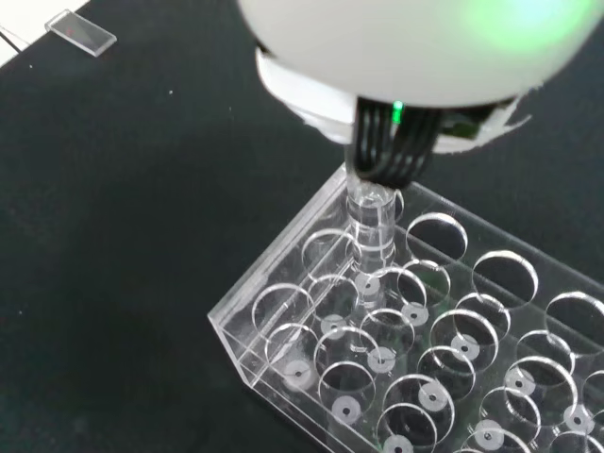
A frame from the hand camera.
Is point x=231, y=31 set back farther from the camera than point x=470, y=251?
[A] Yes
[B] No

A

Is point x=40, y=341 set back farther from the camera than point x=550, y=121?
[A] Yes
[B] No

B

Judging from the image, how far is point x=344, y=368 from point x=231, y=31?
[A] 38.2 cm
[B] 21.2 cm

B

Compute the norm of the vector from point x=550, y=121 to point x=127, y=425.
[A] 39.7 cm
[B] 15.2 cm
[C] 24.5 cm
[D] 64.2 cm

C

How far does the camera sit from point x=160, y=351?
[A] 24.5 cm
[B] 40.7 cm
[C] 8.8 cm
[D] 14.7 cm

A

I'd like to know the distance between point x=470, y=251 and point x=160, y=351.
[A] 9.5 cm
[B] 13.4 cm

B

